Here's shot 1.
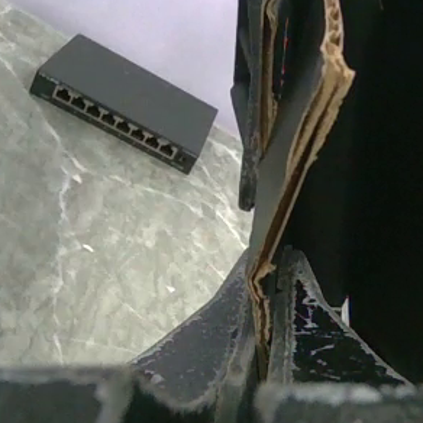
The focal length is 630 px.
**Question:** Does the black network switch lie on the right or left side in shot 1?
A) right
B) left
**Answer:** B) left

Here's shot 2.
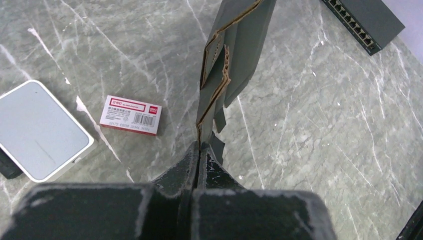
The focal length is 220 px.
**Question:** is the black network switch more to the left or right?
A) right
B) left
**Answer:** A) right

